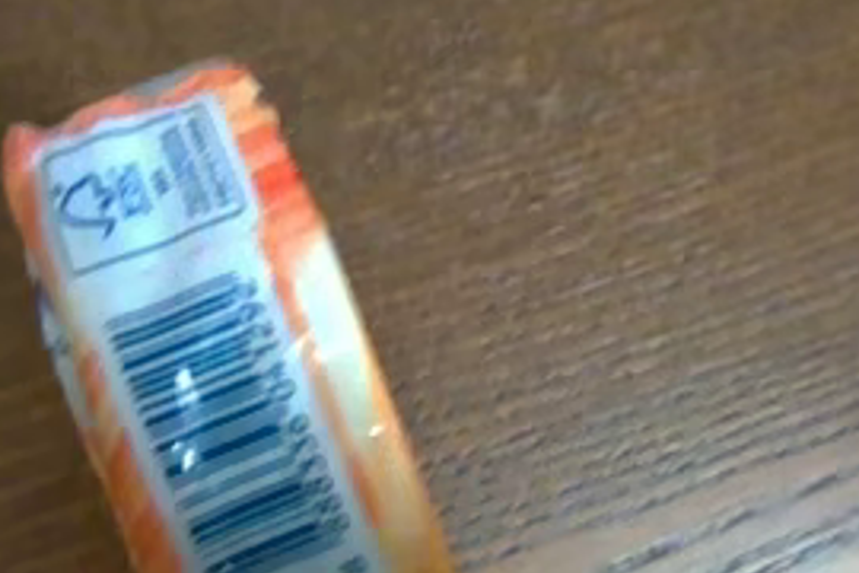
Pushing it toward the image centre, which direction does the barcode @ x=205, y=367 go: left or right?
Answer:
Right.
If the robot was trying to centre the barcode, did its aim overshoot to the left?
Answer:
No.
